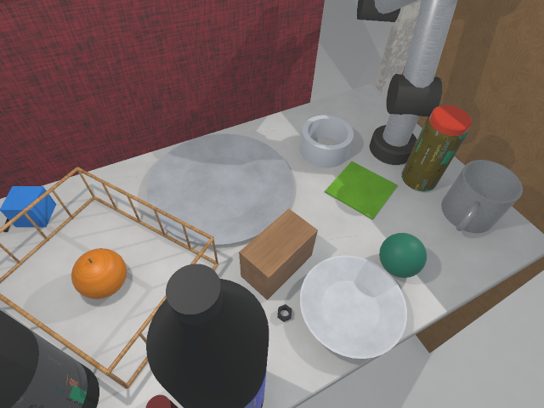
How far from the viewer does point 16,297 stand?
1.673ft

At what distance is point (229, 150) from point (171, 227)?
200 millimetres

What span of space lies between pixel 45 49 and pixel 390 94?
2.193 ft

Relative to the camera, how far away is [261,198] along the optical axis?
629 millimetres

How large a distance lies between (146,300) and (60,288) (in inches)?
5.05

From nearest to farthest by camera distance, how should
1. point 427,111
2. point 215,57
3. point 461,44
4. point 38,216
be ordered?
point 38,216
point 427,111
point 461,44
point 215,57

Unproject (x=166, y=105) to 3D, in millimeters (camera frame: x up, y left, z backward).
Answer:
(254, 274, -927)

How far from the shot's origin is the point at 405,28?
66.25 inches

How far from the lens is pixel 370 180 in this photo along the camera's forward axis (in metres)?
0.665

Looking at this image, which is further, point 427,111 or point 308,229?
point 427,111

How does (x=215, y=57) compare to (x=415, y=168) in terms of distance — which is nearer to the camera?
(x=415, y=168)

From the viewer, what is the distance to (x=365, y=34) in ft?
8.548

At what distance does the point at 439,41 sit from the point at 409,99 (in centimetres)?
9.3

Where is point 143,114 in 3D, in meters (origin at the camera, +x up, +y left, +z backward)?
(0.229, 0.328, -0.913)

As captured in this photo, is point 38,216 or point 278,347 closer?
point 278,347

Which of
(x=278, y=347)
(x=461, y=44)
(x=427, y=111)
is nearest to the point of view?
(x=278, y=347)

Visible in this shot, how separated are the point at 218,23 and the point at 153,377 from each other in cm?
74.5

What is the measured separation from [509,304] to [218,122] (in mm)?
1276

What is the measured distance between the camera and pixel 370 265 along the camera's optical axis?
0.537 meters

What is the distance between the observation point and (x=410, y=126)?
639 millimetres

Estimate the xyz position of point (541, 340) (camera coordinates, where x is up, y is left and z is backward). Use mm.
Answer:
(-491, -972, -1291)

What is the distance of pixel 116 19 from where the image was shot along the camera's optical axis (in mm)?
727

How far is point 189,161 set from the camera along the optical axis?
673 mm
